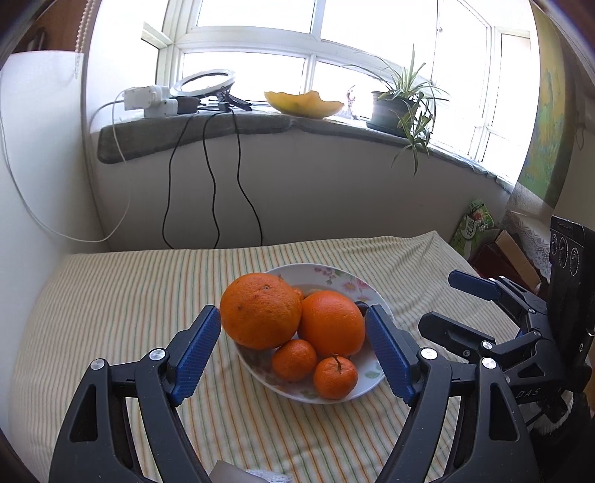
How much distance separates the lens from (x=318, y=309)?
202 mm

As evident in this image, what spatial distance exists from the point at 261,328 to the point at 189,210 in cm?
37.1

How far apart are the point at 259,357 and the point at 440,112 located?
186.6 cm

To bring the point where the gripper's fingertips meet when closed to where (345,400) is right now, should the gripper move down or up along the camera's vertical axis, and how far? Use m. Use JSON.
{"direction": "down", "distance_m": 0.095}

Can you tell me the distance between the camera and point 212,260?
0.326m

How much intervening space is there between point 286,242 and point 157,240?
12.86 inches

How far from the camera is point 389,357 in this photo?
0.256 feet

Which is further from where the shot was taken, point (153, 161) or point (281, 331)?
point (153, 161)

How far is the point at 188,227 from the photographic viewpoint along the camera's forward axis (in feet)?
1.545

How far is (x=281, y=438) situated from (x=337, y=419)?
55 millimetres

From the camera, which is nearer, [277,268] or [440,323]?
[440,323]

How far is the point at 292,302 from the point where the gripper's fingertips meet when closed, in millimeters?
61

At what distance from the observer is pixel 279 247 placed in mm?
372

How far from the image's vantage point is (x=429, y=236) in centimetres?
45.2

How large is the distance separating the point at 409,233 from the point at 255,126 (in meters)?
0.583

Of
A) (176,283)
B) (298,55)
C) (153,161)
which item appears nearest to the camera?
(176,283)

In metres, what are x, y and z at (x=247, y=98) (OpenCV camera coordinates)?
(-0.240, -0.772, 0.991)

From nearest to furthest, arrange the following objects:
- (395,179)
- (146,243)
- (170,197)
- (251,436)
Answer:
(251,436)
(170,197)
(146,243)
(395,179)

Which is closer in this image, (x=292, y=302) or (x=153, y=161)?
(x=292, y=302)

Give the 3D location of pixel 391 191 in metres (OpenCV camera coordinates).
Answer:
(0.270, -0.154, 0.576)

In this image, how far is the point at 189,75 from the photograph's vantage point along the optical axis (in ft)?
2.144

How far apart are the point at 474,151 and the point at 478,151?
0.138ft

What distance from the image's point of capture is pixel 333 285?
289 mm

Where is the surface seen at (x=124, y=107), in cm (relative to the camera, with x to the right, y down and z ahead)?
(-39.2, -32.3, 34.6)

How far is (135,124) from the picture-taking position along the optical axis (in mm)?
330

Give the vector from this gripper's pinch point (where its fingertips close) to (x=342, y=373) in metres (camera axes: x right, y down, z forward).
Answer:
(0.038, 0.064, 0.026)

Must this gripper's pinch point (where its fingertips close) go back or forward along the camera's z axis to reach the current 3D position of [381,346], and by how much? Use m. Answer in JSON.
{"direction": "back", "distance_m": 0.044}
